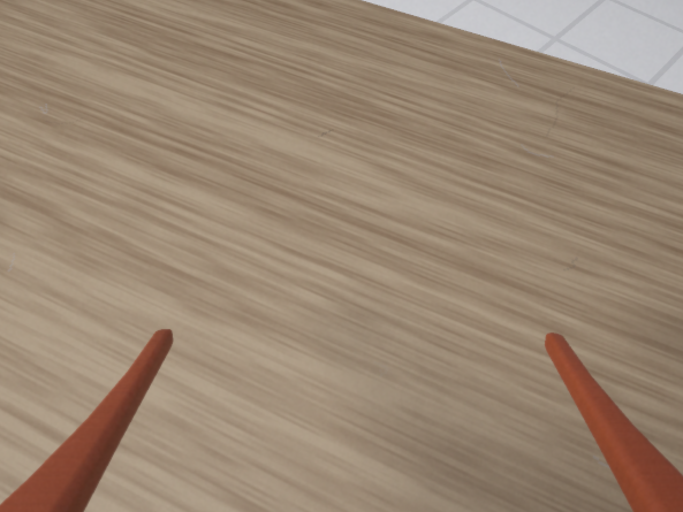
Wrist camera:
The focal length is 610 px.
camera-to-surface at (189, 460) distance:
6 inches
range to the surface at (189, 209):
8 inches
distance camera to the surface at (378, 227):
8 inches
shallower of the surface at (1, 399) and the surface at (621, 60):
the surface at (1, 399)
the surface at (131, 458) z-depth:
6 inches
